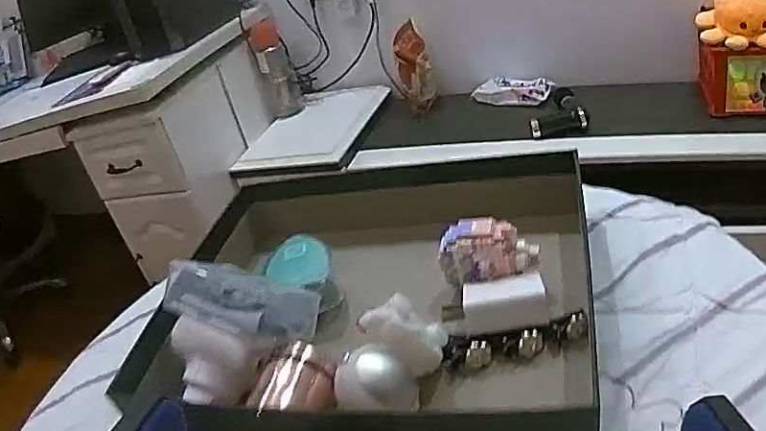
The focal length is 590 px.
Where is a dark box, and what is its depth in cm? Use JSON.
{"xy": [506, 418], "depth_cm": 25.1}
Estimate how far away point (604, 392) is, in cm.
30.9
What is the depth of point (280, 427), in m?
0.284
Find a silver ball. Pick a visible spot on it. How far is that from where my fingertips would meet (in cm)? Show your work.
Where the fingertips would meet: at (433, 397), depth ≈ 12.9 cm
Silver ball: at (373, 379), depth ≈ 30.0 cm
Ahead = object depth − fingertip depth = 30.0 − 12.9 = 17.1 cm
Right of the fingertips ≈ -3.0 cm
Down from the fingertips ≈ 3.9 cm
Distance = √(ahead² + right² + down²) = √(17.1² + (-3.0)² + 3.9²) = 17.8 cm
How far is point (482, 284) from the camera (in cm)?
36.6
